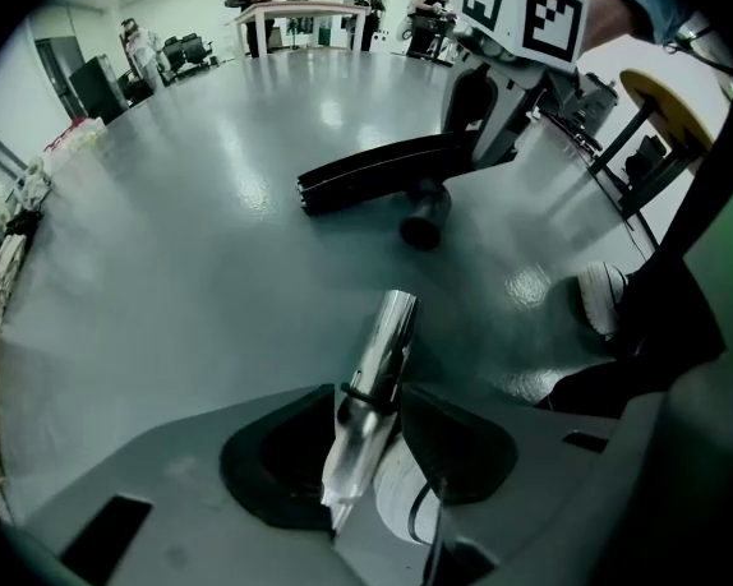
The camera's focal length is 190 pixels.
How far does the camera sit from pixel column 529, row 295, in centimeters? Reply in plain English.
From the lens, pixel column 529, row 295 is about 19.7cm away.

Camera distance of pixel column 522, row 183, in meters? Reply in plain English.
From the viewpoint of this photo, pixel column 522, row 183 is 0.264m away.

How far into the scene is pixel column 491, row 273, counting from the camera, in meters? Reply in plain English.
The z-distance from the camera to pixel column 491, row 273 is 0.201m.

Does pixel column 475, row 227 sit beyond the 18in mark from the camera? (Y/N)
N

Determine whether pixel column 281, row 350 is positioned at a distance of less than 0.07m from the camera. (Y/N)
N

